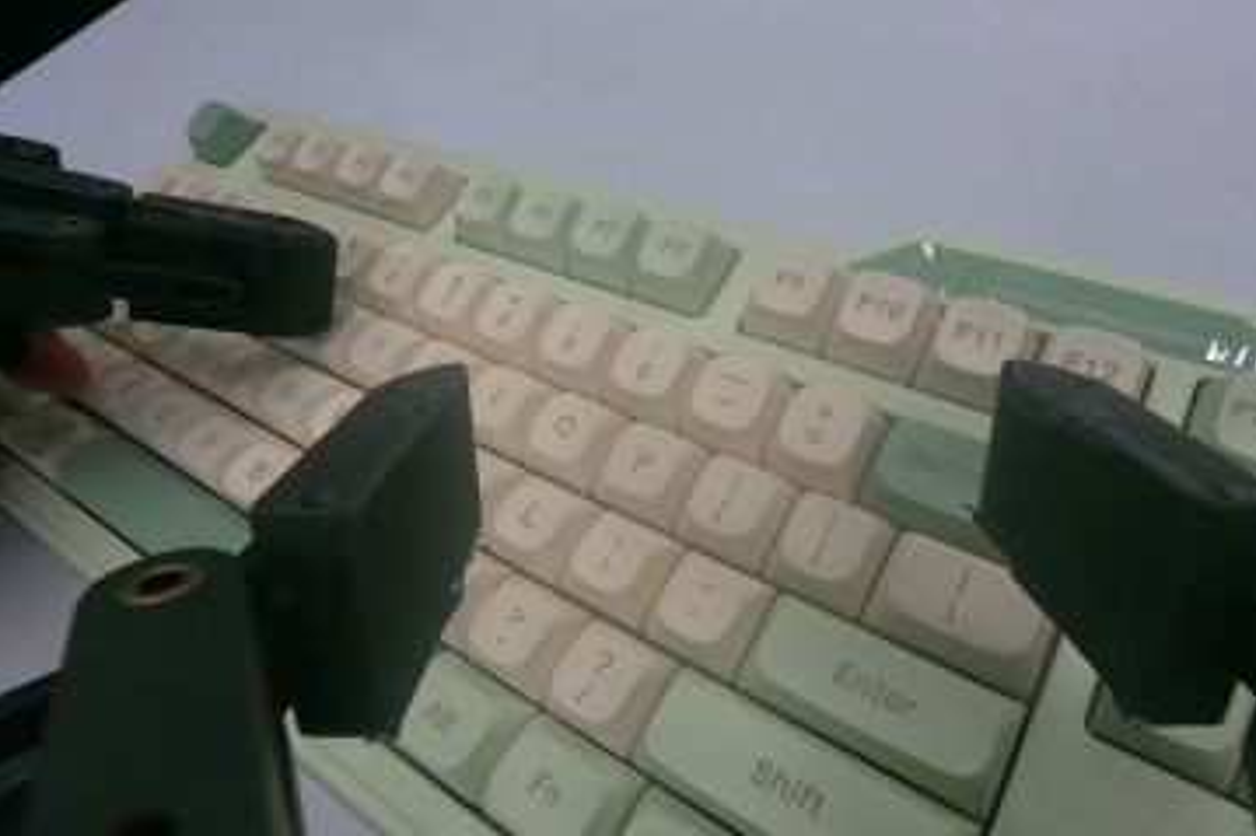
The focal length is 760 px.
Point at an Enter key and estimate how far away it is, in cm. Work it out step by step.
Location: (883, 669)
Endpoints: (756, 640), (1003, 764)
Span in the image = sqrt((1003 - 756)^2 + (764 - 640)^2) = 276 px
Physical span ≈ 3.9 cm
Depth = focal length * physical span / span in the image = 760 * 3.9 / 276 = 10.7 cm
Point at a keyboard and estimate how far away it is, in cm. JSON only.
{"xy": [848, 313], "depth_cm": 14.7}
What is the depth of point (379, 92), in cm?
29.4
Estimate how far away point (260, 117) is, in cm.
24.4
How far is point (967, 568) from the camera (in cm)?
12.0
